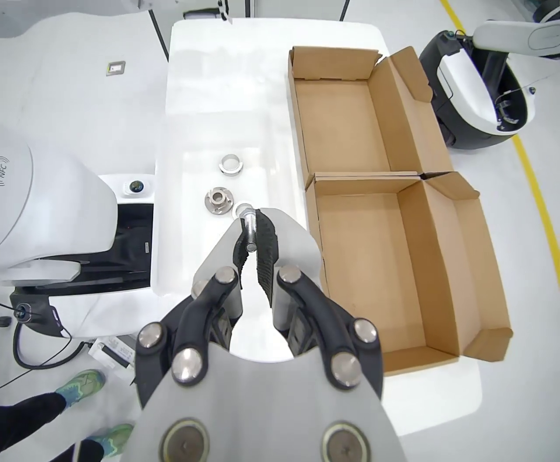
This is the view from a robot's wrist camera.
Operator: Identify whichever of the bolt @ (249, 225) and the cardboard box @ (442, 244) lies farther from the camera.
Robot: cardboard box
Operator: Does the spot at pixel (265, 435) appear closer to the camera than the spot at pixel (290, 134) in this picture? (Y/N)
Robot: Y
Operator: Work out how far the spot at pixel (443, 243) is from the camera's viewpoint. In centimeters, please. Round it.
Robot: 37
Operator: Please report the distance between the lens and the spot at pixel (191, 24). In centimeters, please. Round it.
Robot: 55
Operator: Which is closer: the spot at pixel (469, 152), the spot at pixel (371, 299)?
Robot: spot at pixel (371, 299)
Operator: camera to the spot at pixel (226, 217) distance pls
In centimeters, please. Round it.
Robot: 41
